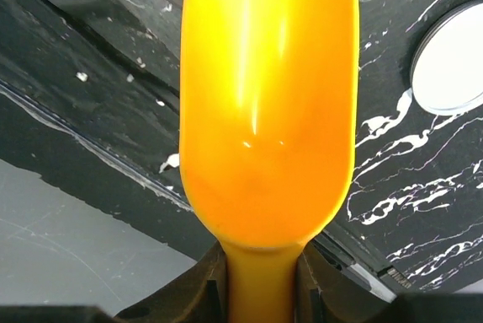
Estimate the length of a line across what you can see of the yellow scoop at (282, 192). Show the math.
True span ≈ 5.3 cm
Endpoints: (186, 191), (345, 193)
Apparent span = √((345 - 186)² + (193 - 191)²) = 159 px
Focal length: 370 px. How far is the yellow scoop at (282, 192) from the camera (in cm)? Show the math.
Distance from the camera = focal length × true span / apparent span = 370 × 5.3 / 159 = 12.3 cm
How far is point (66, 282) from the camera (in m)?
0.386
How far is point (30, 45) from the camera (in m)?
0.222
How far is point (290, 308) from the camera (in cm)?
12.1
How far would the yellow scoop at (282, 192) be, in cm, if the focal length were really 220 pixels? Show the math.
Distance from the camera = focal length × true span / apparent span = 220 × 5.3 / 159 = 7.3 cm
